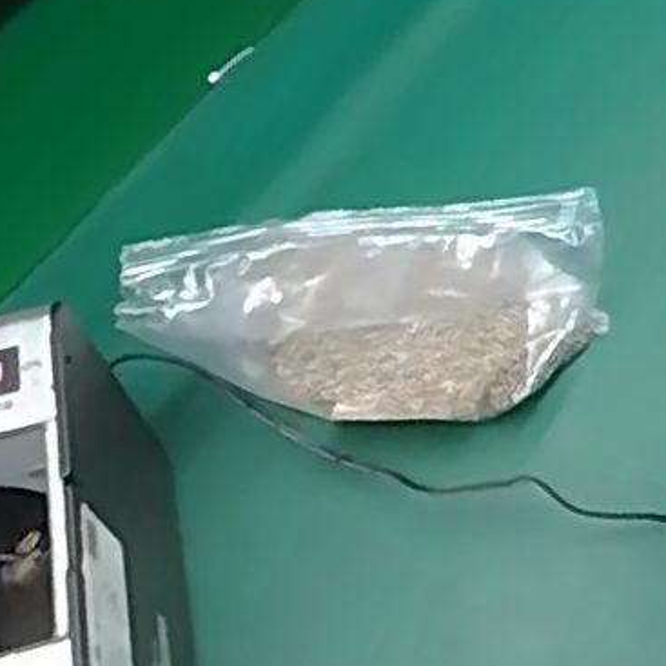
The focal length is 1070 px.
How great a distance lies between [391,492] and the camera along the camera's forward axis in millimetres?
451

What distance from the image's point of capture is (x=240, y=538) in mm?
444

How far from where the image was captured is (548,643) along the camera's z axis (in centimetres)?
42.1

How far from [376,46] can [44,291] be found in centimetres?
20.8

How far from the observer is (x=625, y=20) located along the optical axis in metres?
0.558

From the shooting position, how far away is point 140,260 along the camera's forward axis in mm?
396

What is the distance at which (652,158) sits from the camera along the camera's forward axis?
1.712 feet

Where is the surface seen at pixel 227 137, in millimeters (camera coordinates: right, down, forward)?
(-52, -99, 540)

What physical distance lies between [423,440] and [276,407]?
0.062 meters

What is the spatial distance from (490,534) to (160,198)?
0.726 ft

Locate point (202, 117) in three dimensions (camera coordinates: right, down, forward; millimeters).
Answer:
(-65, -110, 547)

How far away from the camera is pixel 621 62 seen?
54.8 centimetres

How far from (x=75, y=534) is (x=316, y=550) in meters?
0.152

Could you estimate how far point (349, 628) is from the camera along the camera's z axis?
436 mm

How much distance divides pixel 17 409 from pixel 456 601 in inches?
7.74

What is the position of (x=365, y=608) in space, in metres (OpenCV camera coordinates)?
(0.014, 0.106, 0.438)

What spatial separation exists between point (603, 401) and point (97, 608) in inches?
9.34

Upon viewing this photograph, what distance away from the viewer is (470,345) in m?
0.447
